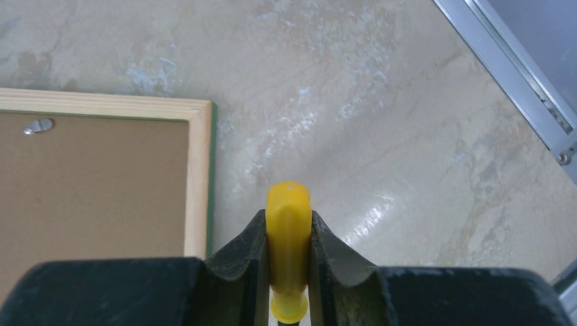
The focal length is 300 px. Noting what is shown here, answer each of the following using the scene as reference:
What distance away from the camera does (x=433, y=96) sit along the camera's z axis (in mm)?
241

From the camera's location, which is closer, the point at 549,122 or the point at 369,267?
the point at 369,267

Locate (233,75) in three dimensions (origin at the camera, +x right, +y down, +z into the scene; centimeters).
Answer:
(-4.8, -7.1, 23.0)

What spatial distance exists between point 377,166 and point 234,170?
11.4 cm

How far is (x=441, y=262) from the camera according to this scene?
0.796 ft

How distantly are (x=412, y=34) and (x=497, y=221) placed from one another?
0.172 metres

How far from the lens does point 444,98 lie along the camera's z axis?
242 mm

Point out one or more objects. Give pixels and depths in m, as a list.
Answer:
- yellow-handled screwdriver (289, 197): 0.105 m

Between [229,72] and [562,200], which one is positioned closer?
[229,72]

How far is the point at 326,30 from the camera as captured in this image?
235 mm

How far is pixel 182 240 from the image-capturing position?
21.9 cm

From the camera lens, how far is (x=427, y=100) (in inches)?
9.48

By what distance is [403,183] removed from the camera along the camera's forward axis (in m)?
0.240

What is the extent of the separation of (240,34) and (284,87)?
53 millimetres

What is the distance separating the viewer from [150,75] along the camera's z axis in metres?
0.225

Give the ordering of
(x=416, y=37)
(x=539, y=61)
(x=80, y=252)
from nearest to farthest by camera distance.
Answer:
(x=80, y=252)
(x=416, y=37)
(x=539, y=61)

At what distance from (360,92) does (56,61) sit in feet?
0.768

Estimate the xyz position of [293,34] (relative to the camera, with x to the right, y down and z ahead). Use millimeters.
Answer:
(0, -105, 233)
